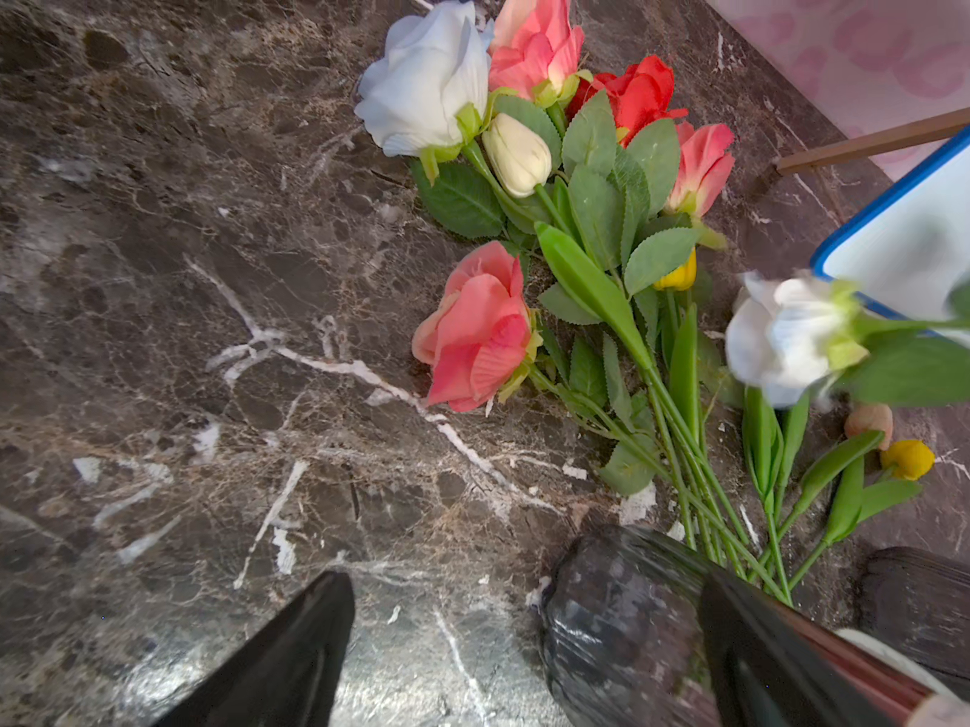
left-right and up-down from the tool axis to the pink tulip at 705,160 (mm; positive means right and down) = (+120, -78)
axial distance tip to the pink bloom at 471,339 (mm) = 114
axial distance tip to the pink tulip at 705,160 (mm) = 234
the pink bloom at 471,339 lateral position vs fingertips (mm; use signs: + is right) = -25
